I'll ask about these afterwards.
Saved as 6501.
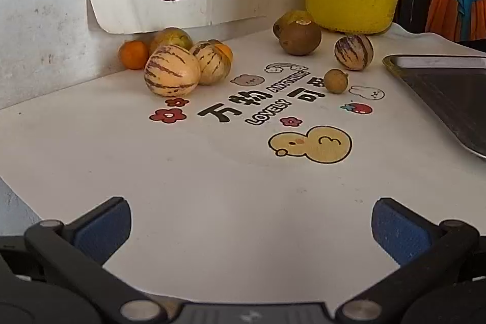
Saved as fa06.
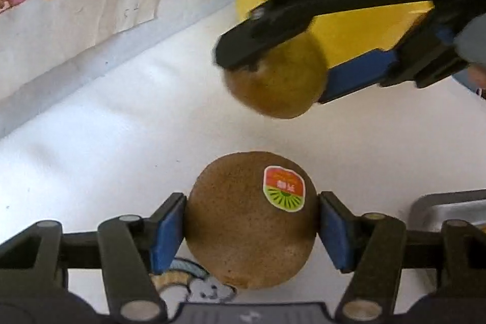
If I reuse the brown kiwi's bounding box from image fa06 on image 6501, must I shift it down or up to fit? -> up
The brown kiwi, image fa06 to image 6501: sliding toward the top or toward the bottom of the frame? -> toward the top
